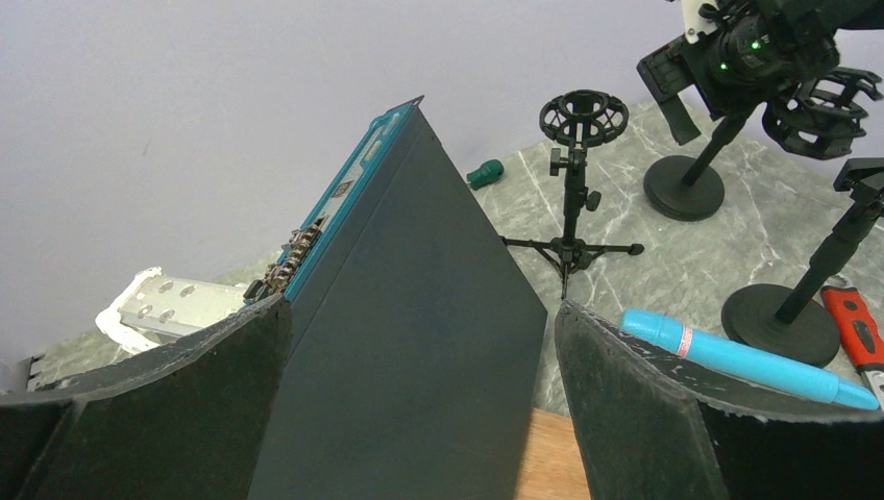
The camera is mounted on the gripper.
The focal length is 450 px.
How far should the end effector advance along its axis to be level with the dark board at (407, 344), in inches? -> 3 inches
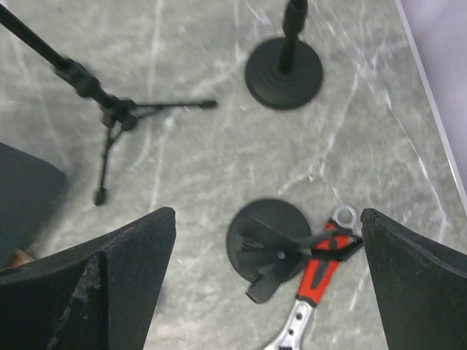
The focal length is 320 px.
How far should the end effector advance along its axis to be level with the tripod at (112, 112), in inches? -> 8 inches
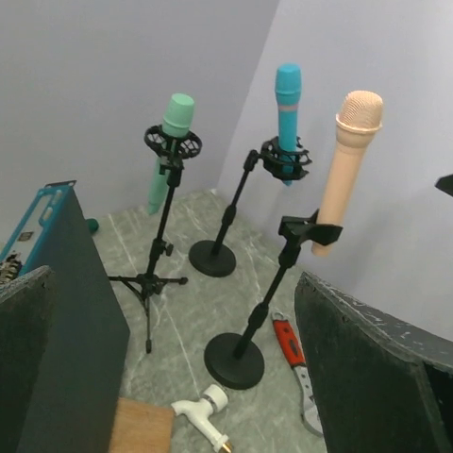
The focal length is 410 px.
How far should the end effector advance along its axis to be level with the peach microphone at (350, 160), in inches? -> 11 inches
